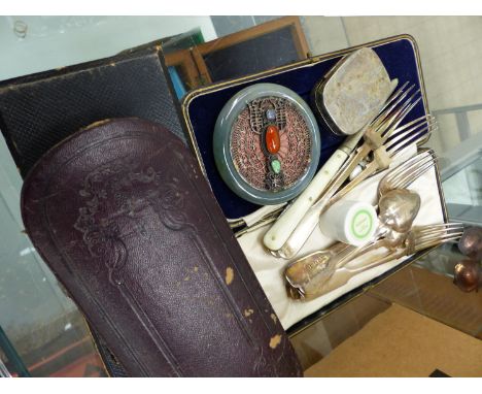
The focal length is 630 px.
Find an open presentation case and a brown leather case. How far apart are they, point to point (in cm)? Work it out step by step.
Open presentation case: at (240, 208), depth ≈ 56.8 cm
Brown leather case: at (151, 255), depth ≈ 46.3 cm
Difference in the image plane ≈ 7.2 cm
Depth difference = 56.8 - 46.3 = 10.5 cm
Total distance = √(difference in the image plane² + depth difference²) = √(7.2² + 10.5²) = 12.7 cm
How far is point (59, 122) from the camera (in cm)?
47.9
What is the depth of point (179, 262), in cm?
47.0
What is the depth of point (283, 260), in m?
0.58
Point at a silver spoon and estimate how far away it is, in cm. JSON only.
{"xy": [343, 254], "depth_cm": 57.5}
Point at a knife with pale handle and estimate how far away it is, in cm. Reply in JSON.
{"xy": [318, 184], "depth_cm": 57.0}
